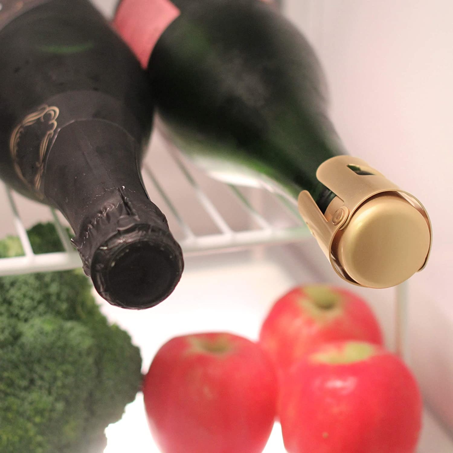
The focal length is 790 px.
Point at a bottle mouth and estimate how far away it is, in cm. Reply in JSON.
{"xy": [137, 268], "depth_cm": 28.1}
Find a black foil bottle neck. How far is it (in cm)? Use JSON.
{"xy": [113, 214], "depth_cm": 28.3}
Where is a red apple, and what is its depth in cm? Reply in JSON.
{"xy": [315, 323], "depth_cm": 48.0}
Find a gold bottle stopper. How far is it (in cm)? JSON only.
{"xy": [368, 224], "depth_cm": 29.2}
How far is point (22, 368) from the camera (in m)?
0.400
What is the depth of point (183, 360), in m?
0.424
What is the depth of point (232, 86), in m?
0.425
